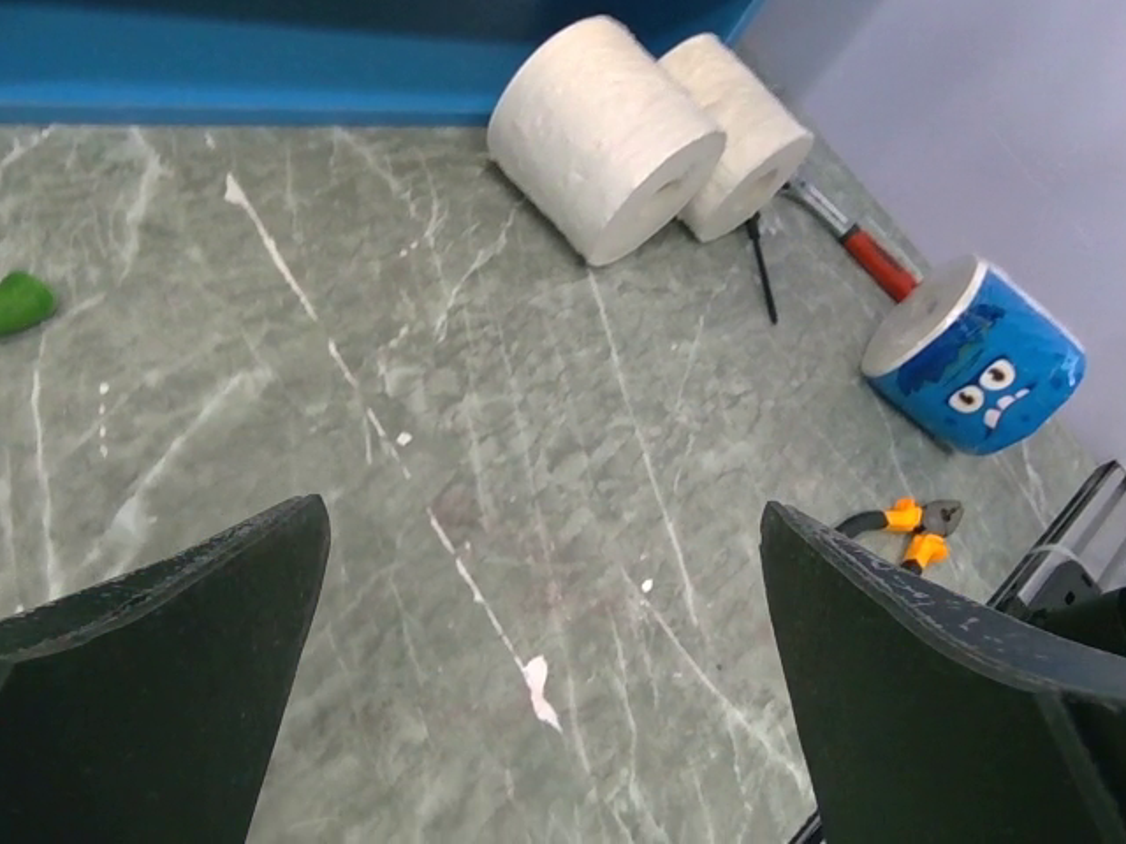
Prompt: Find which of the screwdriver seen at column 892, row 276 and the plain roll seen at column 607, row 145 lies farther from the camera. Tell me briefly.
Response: Probably the screwdriver.

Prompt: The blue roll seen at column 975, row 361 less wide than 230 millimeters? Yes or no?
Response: yes

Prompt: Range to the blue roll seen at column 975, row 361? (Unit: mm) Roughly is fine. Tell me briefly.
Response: It's about 505 millimeters away.

